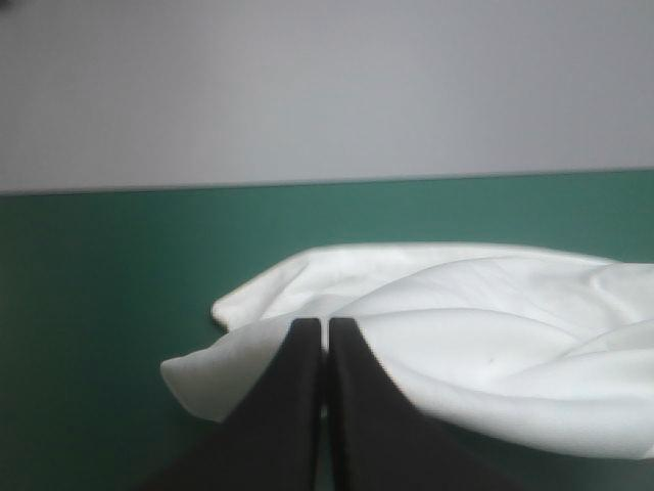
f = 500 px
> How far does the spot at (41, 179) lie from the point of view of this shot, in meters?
0.531 m, roughly.
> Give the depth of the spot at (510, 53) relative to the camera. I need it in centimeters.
60.4 cm.
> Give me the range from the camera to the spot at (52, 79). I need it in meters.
Roughly 0.527 m from the viewpoint.
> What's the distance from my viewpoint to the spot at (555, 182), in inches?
The spot at (555, 182) sits about 22.8 in away.
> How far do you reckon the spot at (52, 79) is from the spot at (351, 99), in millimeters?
That's roughly 317 mm.
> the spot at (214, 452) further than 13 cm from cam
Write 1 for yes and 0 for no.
0
